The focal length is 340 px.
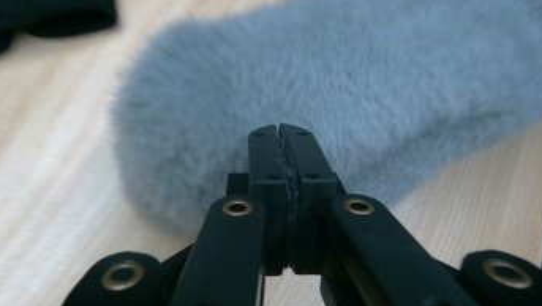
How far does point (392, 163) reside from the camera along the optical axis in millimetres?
166

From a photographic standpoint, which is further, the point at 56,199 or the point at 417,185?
the point at 417,185

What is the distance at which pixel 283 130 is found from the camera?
0.392 feet

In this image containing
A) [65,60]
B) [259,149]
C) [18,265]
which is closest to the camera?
[259,149]

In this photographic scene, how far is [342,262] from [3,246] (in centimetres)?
14.2

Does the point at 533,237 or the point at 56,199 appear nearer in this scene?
the point at 56,199

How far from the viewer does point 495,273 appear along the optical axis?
2.39 inches

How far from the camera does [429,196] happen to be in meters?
0.181

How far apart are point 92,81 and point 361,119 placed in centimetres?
13.6

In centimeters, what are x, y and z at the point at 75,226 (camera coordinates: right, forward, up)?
(-8.5, 14.4, -3.2)

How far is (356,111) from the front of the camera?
0.162 m

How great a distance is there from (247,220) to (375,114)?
11.0 centimetres

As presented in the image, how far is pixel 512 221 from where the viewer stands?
183mm

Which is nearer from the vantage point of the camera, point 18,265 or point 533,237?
point 18,265

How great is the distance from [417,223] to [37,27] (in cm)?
21.9

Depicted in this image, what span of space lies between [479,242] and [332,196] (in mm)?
132

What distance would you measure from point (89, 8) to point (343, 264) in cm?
17.7

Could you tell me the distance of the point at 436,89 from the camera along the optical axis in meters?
0.170

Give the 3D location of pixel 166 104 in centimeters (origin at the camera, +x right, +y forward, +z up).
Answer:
(-5.0, 16.1, 2.3)

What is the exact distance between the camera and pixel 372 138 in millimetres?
160

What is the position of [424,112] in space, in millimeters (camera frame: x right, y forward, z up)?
(73, 167, 19)

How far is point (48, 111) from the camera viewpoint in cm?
16.2

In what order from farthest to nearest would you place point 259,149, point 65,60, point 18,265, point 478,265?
1. point 65,60
2. point 18,265
3. point 259,149
4. point 478,265
